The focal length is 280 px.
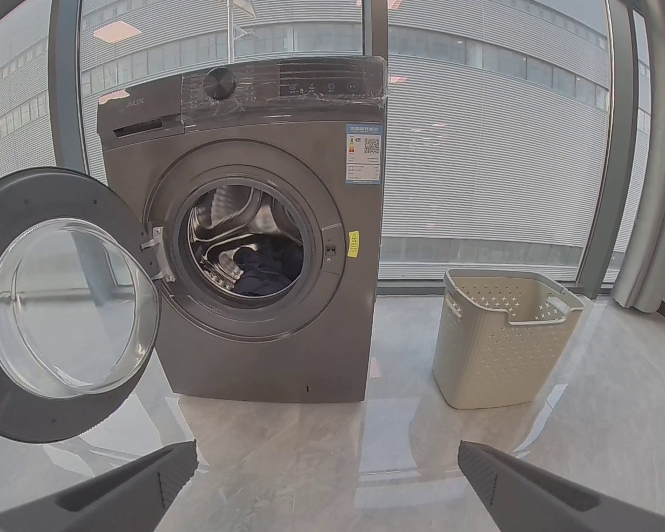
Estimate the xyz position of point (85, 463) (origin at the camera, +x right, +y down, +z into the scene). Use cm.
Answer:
(-67.0, 51.0, 46.7)

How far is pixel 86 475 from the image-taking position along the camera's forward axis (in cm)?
43.9

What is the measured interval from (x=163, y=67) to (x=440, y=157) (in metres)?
1.328

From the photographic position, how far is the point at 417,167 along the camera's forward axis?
1233mm

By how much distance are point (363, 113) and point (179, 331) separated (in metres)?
0.650

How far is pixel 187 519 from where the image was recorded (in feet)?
1.329

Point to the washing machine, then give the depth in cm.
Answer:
(266, 364), 68.7 cm

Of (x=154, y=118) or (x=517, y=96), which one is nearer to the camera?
(x=154, y=118)

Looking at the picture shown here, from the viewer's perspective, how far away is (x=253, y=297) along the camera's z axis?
0.699 m

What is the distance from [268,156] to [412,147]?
891 mm

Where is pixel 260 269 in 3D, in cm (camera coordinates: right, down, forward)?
(-19.7, 0.8, 75.6)

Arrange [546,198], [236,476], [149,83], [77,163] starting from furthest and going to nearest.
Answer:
[546,198]
[77,163]
[236,476]
[149,83]

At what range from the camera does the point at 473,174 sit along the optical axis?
1.262m

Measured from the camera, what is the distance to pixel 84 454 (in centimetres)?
49.2

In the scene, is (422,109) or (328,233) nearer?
(328,233)

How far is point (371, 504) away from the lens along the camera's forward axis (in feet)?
1.550

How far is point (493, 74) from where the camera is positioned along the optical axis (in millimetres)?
1068

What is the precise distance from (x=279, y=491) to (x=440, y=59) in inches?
63.68
